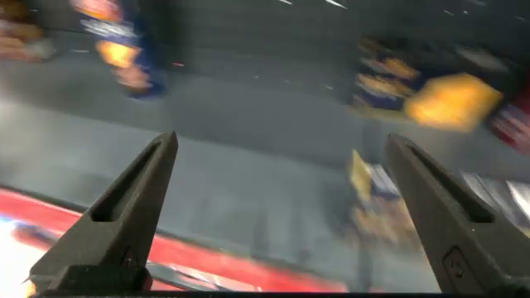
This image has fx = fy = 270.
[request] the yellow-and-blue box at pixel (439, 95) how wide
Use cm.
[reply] 11.4
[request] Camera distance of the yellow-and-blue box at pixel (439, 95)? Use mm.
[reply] 374
